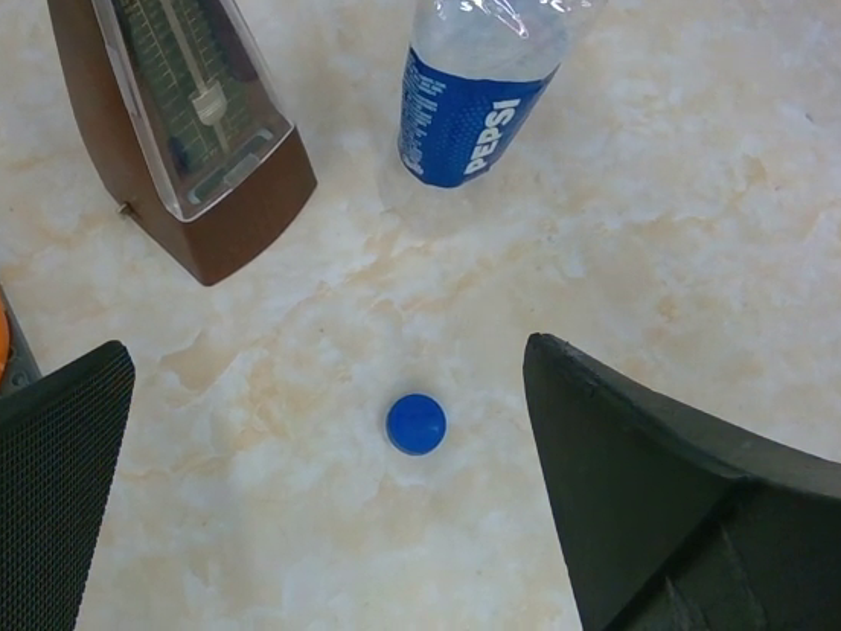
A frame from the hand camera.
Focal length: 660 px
1. For the shortest reach from an image edge to the brown metronome, should the arm enter from the right or left edge?
left
2. If you kept only the pixel columns with index above width / 2, would the brown metronome still be visible?
no
3. If this photo were turned upside down, which would then appear higher in it: the brown metronome or the blue cap at column 415, row 418?
the blue cap
